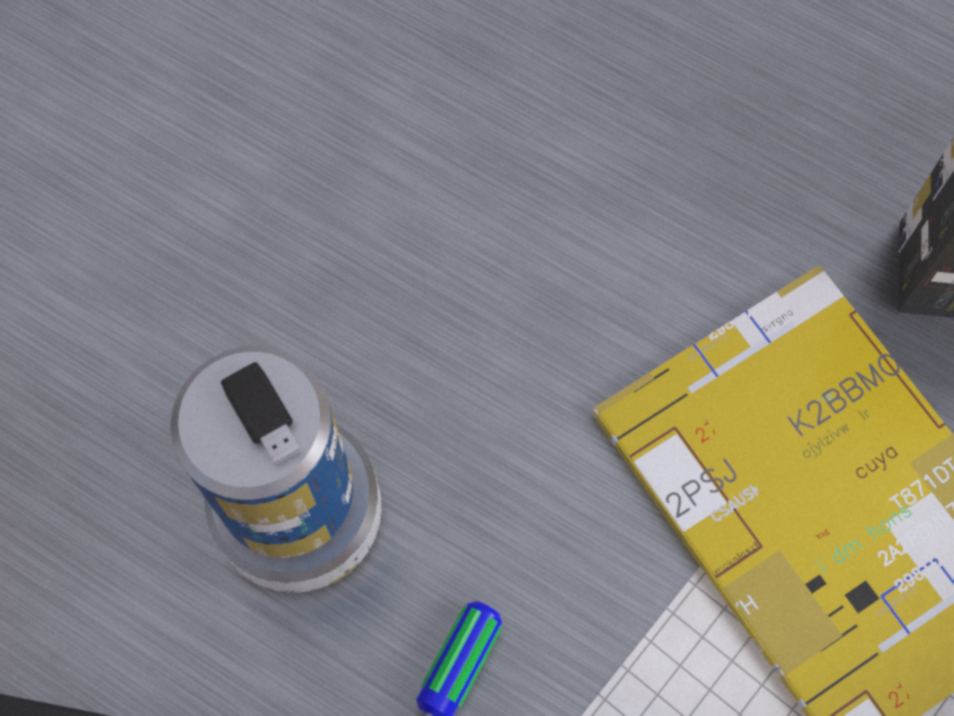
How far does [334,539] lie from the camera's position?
0.714 m

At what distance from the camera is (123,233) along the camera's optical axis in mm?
807

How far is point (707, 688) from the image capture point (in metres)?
0.724

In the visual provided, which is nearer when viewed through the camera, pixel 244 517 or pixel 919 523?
pixel 244 517

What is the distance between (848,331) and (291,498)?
32.2 centimetres

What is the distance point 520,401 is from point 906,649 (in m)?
0.228

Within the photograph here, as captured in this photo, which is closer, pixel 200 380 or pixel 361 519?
pixel 200 380

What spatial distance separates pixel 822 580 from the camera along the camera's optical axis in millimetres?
731

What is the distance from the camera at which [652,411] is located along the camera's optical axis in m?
0.761

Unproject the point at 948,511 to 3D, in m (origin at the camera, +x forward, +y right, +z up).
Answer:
(0.743, 0.236, -0.077)

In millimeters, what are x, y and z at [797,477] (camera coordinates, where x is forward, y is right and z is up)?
(749, 162, -60)

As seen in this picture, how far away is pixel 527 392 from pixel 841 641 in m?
0.200

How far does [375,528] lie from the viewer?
28.94 inches

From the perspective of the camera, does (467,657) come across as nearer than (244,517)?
No

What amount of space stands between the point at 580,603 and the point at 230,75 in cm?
35.6

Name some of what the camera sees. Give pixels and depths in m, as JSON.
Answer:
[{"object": "can", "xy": [245, 470], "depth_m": 0.600}]

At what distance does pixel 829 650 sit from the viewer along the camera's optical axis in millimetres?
720

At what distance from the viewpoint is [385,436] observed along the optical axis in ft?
2.520
